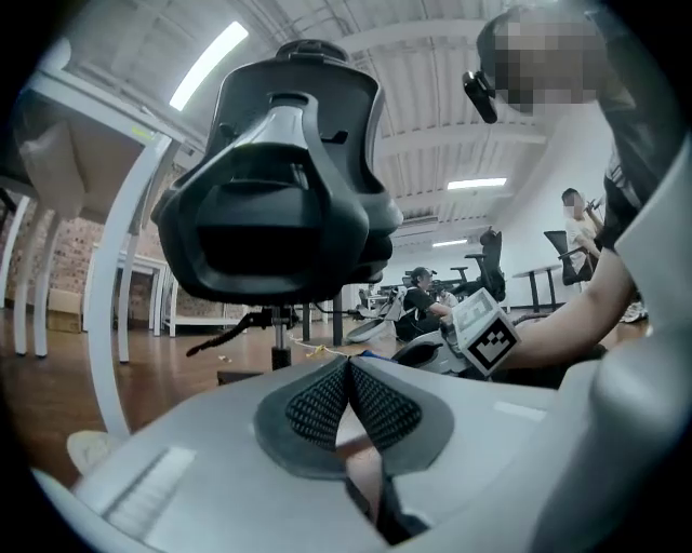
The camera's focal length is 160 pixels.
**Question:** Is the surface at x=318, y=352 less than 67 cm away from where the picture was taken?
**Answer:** no

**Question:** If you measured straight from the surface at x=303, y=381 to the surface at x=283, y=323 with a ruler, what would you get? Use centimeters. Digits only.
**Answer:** 29.2

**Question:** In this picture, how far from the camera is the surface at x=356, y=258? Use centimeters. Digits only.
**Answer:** 19.1

